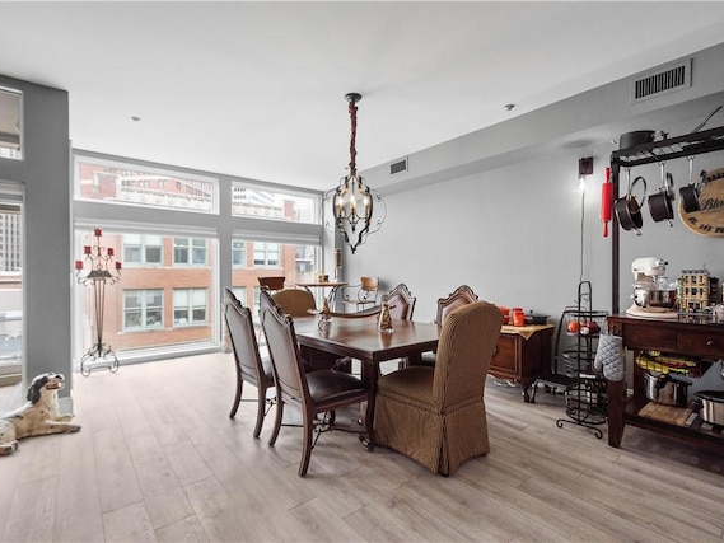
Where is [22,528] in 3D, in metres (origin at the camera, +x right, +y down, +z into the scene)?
(-1.58, 1.20, 1.73)

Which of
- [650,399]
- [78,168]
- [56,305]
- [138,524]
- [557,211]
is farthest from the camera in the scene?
[78,168]

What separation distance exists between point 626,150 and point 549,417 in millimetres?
2108

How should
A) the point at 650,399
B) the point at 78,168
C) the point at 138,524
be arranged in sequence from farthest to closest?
the point at 78,168 → the point at 650,399 → the point at 138,524

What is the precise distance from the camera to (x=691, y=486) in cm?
198

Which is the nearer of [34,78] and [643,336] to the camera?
[643,336]

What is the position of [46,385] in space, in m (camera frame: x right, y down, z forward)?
(-2.34, 0.85, 2.76)

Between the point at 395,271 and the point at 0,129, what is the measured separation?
457 cm

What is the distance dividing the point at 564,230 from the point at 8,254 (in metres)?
5.06

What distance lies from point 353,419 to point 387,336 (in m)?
0.86

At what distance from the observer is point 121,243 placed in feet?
16.5

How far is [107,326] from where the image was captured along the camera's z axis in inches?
191

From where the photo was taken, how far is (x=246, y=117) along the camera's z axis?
12.1ft

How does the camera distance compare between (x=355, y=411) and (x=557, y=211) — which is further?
(x=557, y=211)

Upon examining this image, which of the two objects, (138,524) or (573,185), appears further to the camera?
(573,185)

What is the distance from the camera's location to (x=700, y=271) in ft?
9.07

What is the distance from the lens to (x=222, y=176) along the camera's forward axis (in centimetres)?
570

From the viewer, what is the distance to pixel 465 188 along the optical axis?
185 inches

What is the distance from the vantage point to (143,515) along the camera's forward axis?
1811 mm

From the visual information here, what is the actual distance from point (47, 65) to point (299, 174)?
3298 mm

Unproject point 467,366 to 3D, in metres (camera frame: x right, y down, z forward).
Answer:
(0.63, 0.57, 2.17)

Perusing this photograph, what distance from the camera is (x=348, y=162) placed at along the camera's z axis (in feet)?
16.9

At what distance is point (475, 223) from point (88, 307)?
16.5 ft
